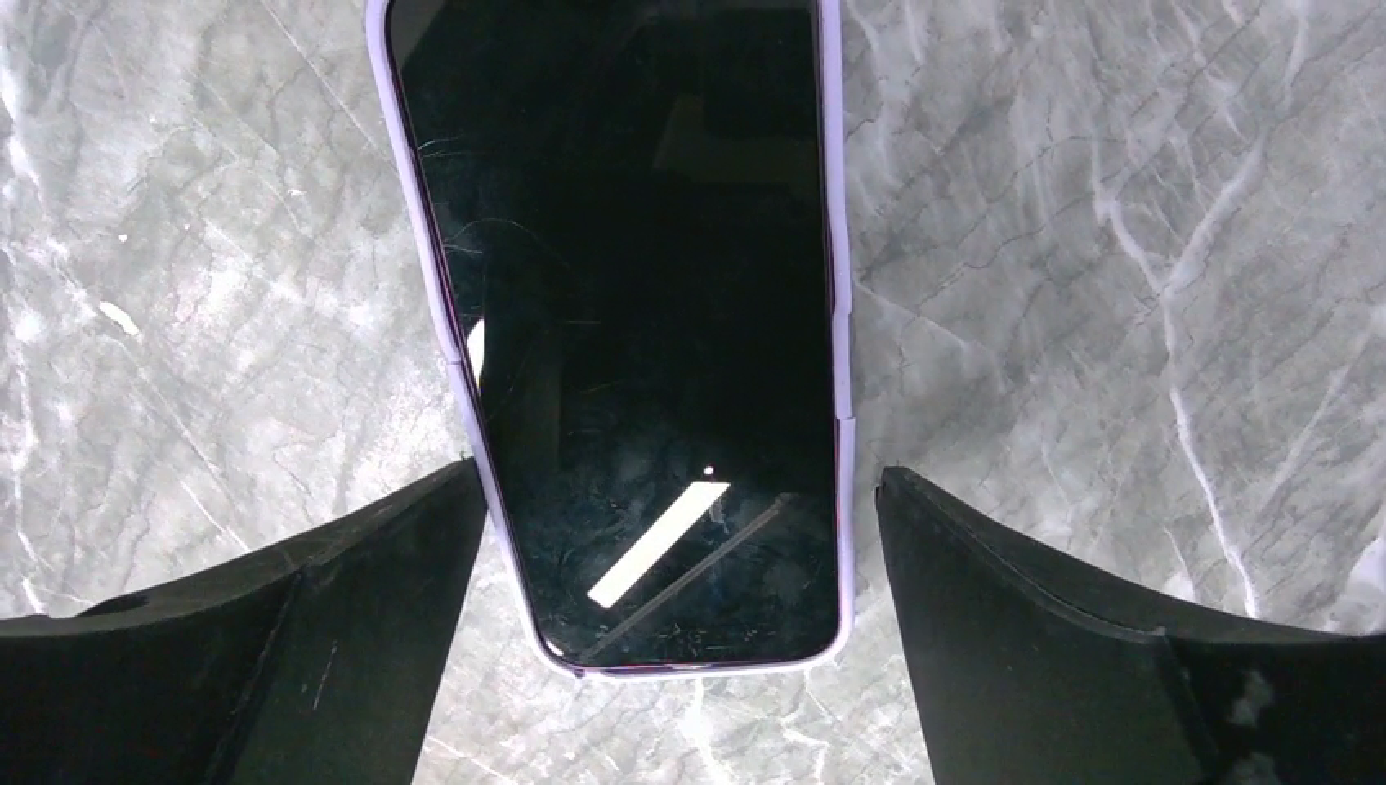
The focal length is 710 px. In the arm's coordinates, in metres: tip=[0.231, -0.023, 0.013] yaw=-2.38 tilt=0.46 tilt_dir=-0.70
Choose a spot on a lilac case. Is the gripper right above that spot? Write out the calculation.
Lilac case: at (460, 383)
Where the gripper would land: (678, 478)
Gap right in the image ≈ -0.042 m
Gap up in the image ≈ 0.023 m
Image right, in the arm's axes = (cos(yaw), sin(yaw)) = (cos(-2.38), sin(-2.38)) = (-0.724, -0.690)
Image up, in the arm's axes = (-sin(yaw), cos(yaw)) = (0.690, -0.724)
Move = gap right × image right + gap up × image up = -0.042 × (-0.724, -0.690) + 0.023 × (0.690, -0.724) = (0.046, 0.012) m
New position = tip + move = (0.231, -0.023) + (0.046, 0.012) = (0.277, -0.011) m
Distance to move = √(0.046² + 0.012²) = 0.048 m
Lined up (within 0.02 m)? 0.048 ≥ 0.02, so no
